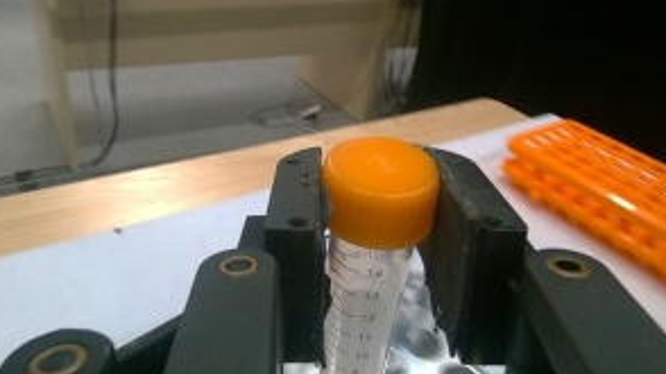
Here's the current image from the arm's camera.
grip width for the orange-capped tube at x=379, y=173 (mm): 21
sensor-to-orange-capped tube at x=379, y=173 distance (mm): 98
